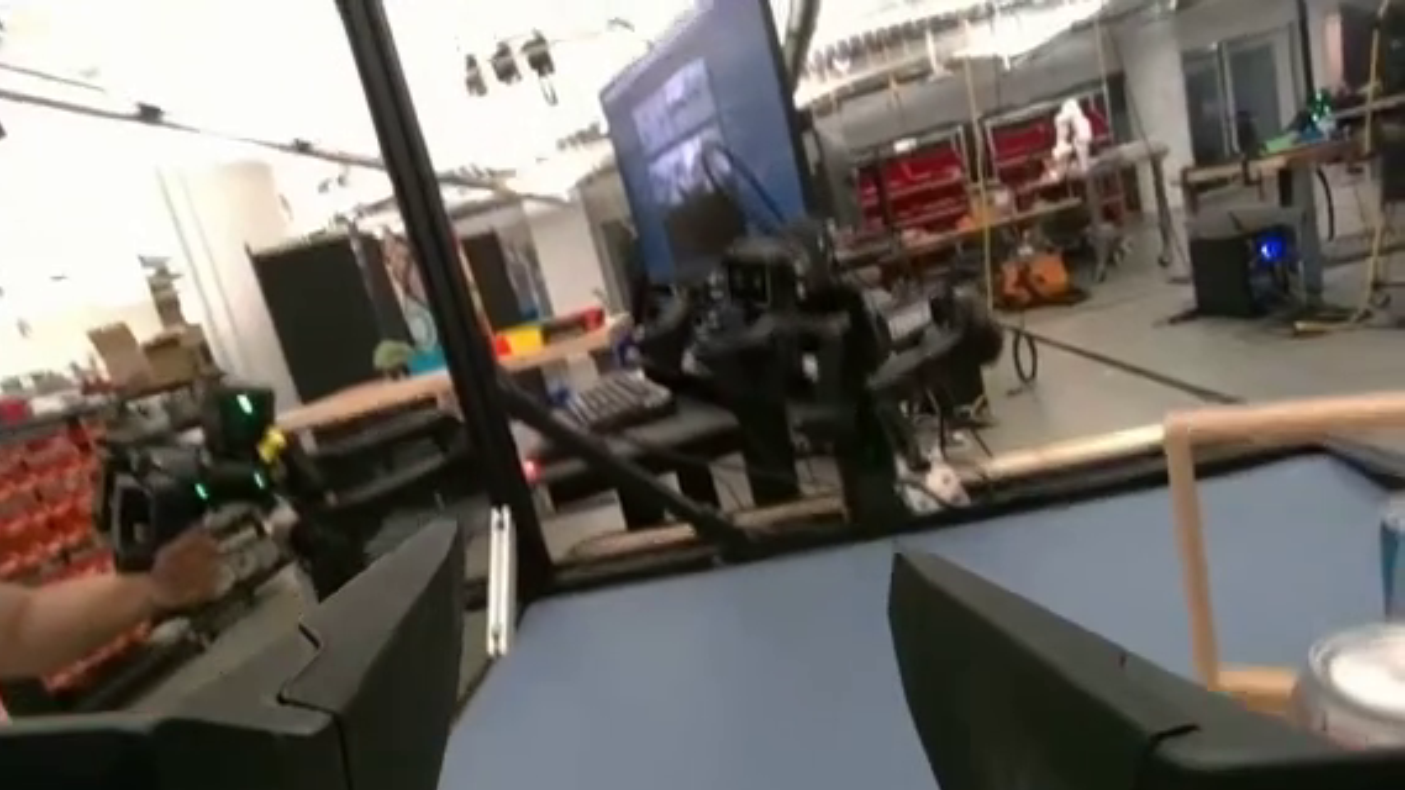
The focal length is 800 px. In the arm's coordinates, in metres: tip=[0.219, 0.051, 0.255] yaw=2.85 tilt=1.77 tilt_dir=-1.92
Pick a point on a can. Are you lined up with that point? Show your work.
Can: pixel (1346, 702)
Spot straight below the gripper: below the image
Offset right in the image ≈ 0.188 m
Offset up in the image ≈ 0.135 m
Image right, in the arm's axes = (cos(yaw), sin(yaw)) = (cos(2.85), sin(2.85)) = (-0.958, 0.287)
Image up, in the arm's axes = (-sin(yaw), cos(yaw)) = (-0.287, -0.958)
Move = offset right * image right + offset up * image up = 0.188 * (-0.958, 0.287) + 0.135 * (-0.287, -0.958) = (-0.219, -0.075) m
Goal = tip + move = (0.219, 0.051) + (-0.219, -0.075) = (0.000, -0.024) m
Length of the move = sqrt((-0.219)^2 + (-0.075)^2) = 0.231 m
Lined up (within 0.02 m)? 0.231 >= 0.02, so no
